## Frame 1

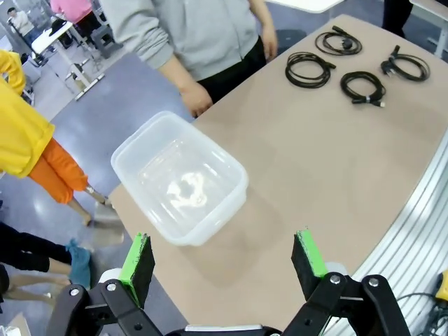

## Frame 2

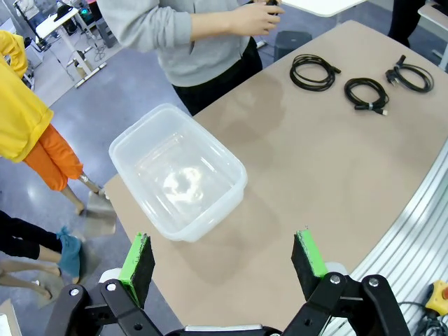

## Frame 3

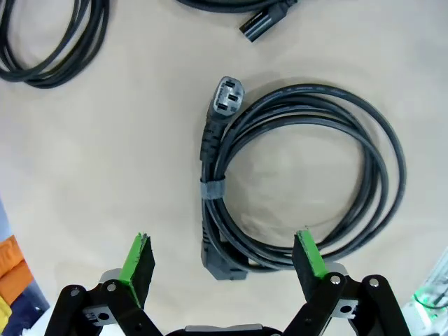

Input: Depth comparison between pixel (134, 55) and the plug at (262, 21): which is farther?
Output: pixel (134, 55)
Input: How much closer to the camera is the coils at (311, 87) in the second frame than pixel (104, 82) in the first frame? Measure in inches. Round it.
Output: 85 inches
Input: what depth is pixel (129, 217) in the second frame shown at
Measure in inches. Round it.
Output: 25 inches
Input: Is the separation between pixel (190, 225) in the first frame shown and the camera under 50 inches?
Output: yes
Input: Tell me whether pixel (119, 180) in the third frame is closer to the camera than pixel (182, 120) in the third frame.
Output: no
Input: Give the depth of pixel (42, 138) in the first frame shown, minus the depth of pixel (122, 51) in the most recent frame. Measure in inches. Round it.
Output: 39 inches
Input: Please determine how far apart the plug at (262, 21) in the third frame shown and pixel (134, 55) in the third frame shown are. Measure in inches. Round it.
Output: 4 inches
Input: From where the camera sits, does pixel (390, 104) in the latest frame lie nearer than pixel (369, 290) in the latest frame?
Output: no
